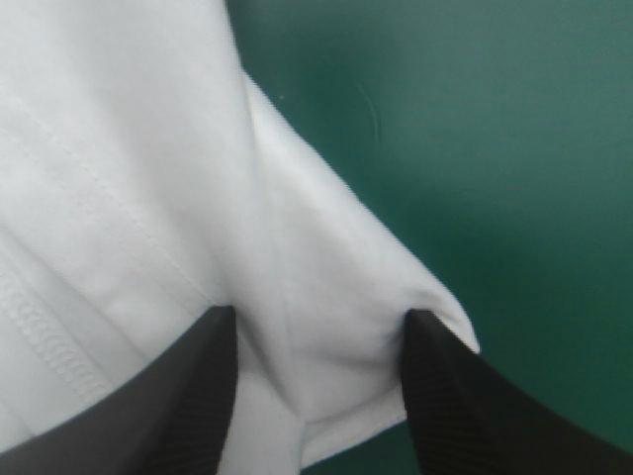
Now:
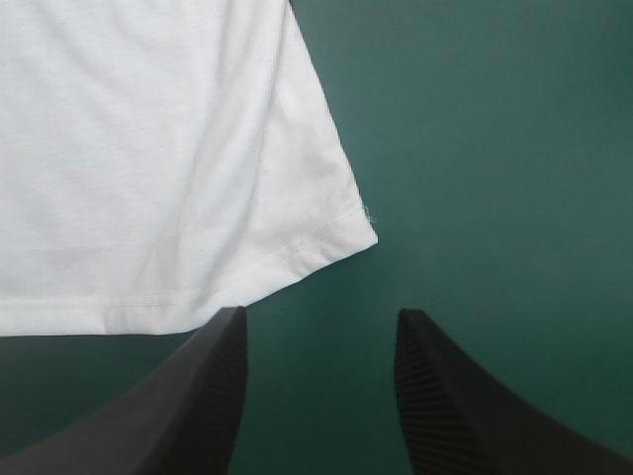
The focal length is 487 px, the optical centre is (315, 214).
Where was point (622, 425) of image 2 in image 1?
out of view
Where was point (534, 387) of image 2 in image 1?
out of view
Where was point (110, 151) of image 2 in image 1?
out of view
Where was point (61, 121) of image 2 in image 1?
out of view
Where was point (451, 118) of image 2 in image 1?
out of view
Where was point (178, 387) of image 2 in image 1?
on the gripper
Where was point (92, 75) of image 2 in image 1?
out of view
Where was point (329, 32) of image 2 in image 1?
out of view
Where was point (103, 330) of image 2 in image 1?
out of view
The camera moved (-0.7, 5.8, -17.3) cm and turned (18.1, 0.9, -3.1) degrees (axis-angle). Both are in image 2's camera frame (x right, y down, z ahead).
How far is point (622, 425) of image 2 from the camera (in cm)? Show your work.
In image 1: out of view, so can't triangulate
Depth ≈ 27.6 cm
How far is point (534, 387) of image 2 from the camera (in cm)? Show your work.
In image 1: out of view, so can't triangulate
Depth ≈ 27.7 cm
